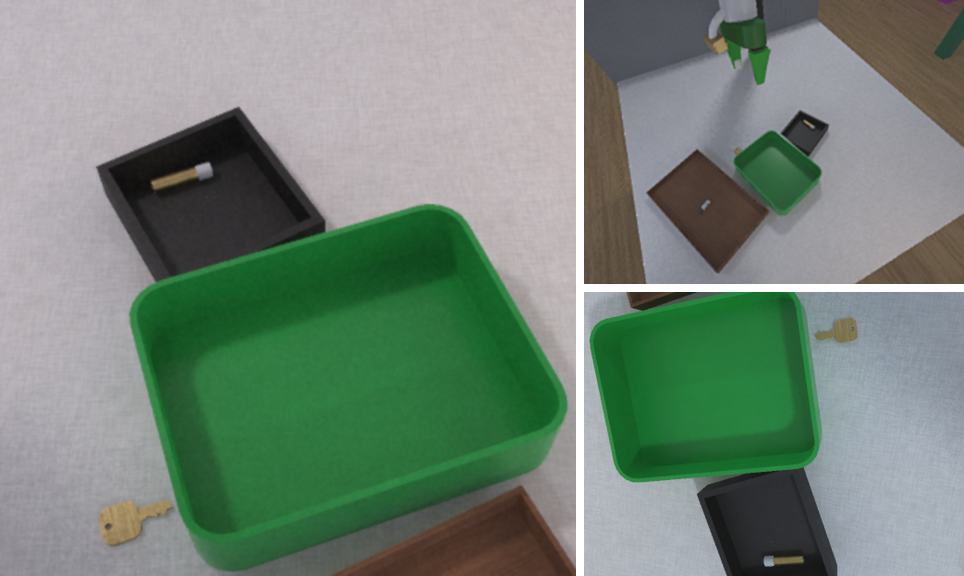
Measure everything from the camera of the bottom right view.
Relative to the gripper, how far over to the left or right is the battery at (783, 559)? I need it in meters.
right 0.025 m
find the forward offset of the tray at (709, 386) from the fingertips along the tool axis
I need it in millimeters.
roughly 298 mm
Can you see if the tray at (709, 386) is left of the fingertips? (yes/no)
yes
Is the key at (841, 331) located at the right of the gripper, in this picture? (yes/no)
yes
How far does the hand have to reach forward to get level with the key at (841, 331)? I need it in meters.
roughly 0.273 m
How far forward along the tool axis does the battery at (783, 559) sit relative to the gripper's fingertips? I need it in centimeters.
roughly 24.3 cm
